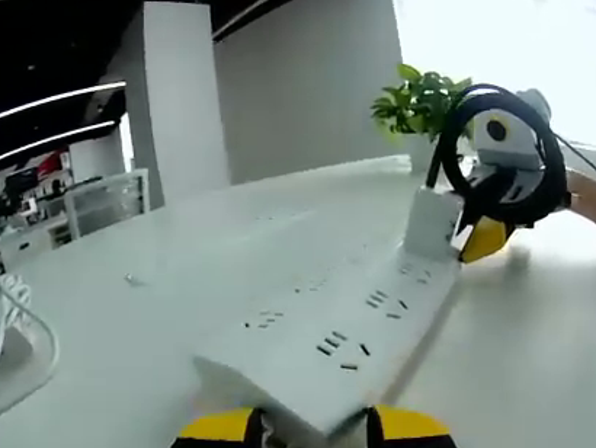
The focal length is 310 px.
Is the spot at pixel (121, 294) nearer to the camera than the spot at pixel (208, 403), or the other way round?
The spot at pixel (208, 403).
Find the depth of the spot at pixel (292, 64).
276.6 centimetres.
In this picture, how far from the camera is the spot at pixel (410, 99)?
86.6 centimetres.
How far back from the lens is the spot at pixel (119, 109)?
431.5 centimetres.
